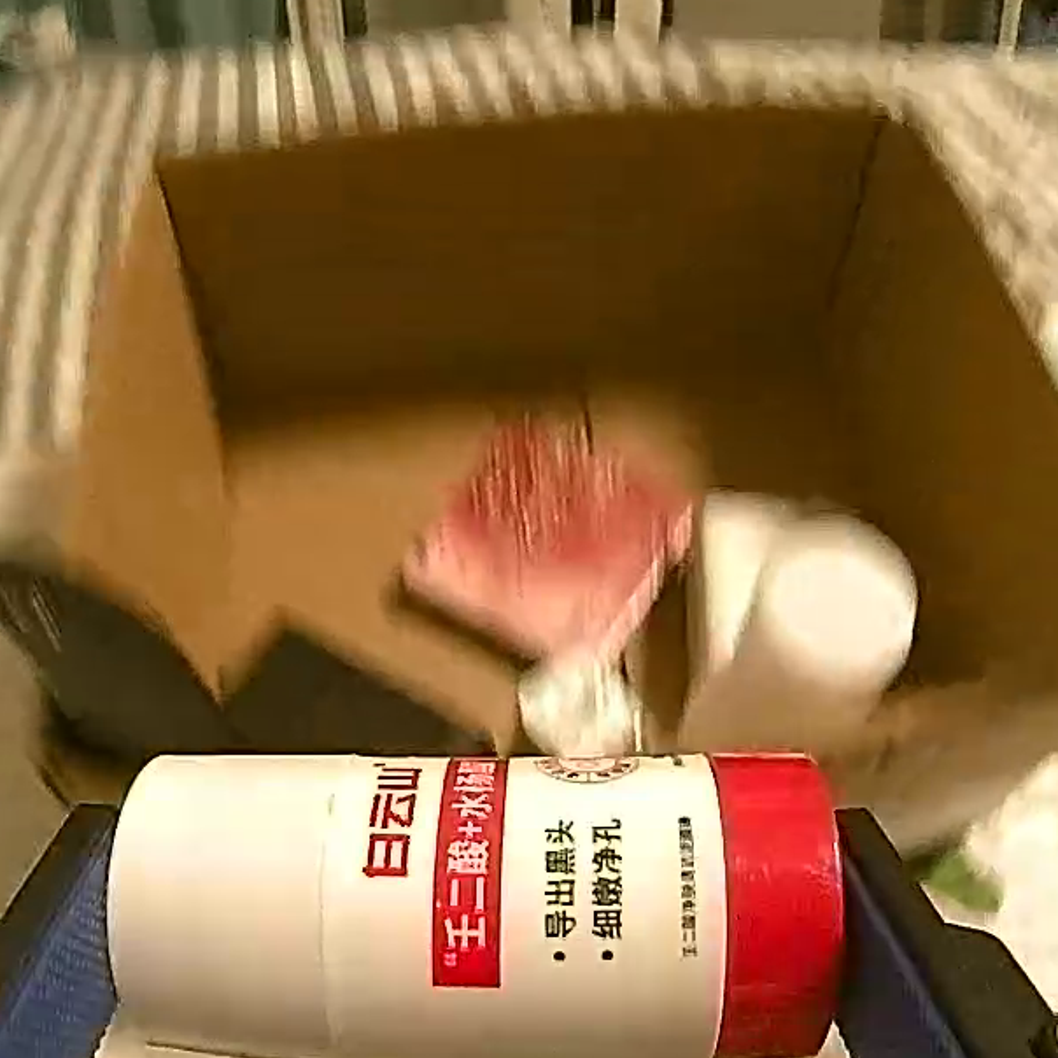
[request] A robot computes the horizontal offset from the white cylinder at <825, 636> to the red packet at <554, 549> in image pixels, with x increasing rightward. Is that offset positive or negative?
[reply] negative
[request] Which half of the picture (right or left) would you mask so that the part of the cardboard box at <776, 303> disappears?
[reply] right
[request] Suppose the red packet at <554, 549> stays put and the white cylinder at <825, 636> is blown away from it. Would the white cylinder at <825, 636> drift to the right in the photo?
[reply] yes
